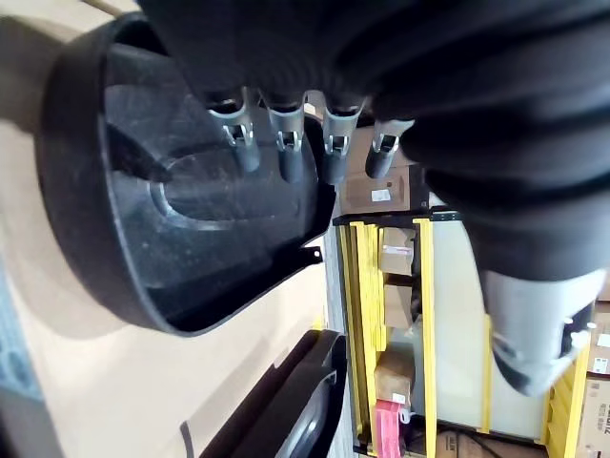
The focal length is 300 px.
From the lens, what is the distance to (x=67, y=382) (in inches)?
5.27

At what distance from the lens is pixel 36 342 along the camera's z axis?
12.3cm

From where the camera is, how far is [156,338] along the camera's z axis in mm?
180

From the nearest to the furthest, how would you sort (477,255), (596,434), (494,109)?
(494,109)
(477,255)
(596,434)

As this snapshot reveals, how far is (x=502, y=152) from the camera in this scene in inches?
2.50

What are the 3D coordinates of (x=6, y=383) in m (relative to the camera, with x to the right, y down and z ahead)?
(-0.124, 0.055, 0.118)

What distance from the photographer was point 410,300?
162.6 centimetres

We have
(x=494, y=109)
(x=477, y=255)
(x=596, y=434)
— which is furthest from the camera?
(x=596, y=434)

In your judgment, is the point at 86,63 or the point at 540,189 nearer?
the point at 540,189

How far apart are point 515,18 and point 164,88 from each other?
0.172 metres

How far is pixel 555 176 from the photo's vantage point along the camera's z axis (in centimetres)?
6.2

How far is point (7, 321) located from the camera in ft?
0.373

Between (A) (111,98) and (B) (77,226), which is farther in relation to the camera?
(A) (111,98)

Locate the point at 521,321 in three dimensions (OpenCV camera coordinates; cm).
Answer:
(7.8, 2.7, 11.2)

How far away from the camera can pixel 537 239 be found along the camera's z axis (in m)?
0.068

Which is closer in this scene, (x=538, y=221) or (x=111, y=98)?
(x=538, y=221)

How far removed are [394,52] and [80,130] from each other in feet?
0.363

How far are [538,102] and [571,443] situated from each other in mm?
2095

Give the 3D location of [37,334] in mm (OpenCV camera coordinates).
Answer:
(-115, 36, 123)

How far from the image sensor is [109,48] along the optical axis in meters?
0.115

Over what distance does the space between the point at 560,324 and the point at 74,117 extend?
19.1cm

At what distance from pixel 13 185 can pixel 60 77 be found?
1.78 inches
